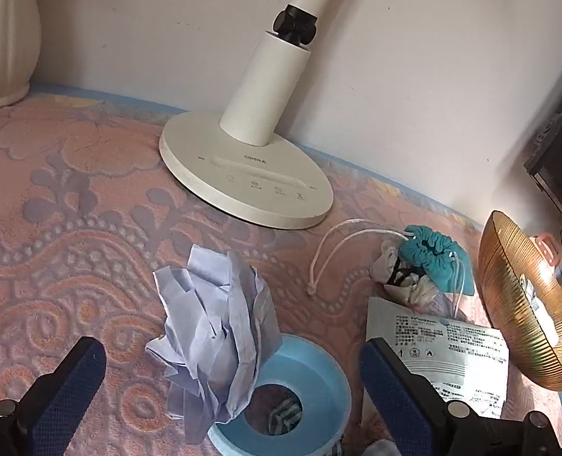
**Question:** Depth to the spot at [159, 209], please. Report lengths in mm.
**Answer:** Maybe 201 millimetres.

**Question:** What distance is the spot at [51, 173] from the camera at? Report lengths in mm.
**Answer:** It's 173 millimetres away.

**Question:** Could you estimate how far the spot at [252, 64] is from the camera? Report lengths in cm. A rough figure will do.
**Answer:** Estimated at 26 centimetres.

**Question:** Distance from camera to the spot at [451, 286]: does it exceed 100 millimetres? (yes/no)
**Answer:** yes

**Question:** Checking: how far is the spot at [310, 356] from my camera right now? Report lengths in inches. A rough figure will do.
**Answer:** Close to 6 inches.

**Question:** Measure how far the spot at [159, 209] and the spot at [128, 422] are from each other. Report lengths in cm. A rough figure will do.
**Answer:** It's about 13 centimetres.

